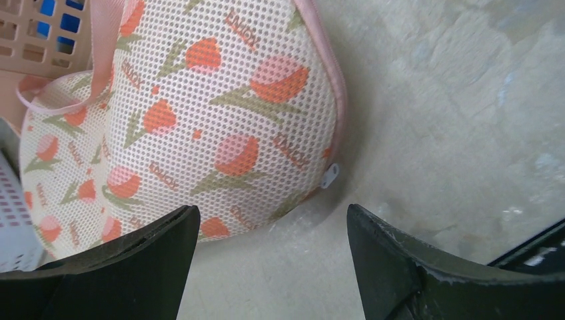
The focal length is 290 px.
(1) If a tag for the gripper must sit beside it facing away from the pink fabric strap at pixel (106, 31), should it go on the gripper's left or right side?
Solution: right
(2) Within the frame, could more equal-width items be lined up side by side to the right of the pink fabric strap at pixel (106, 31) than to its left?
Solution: yes
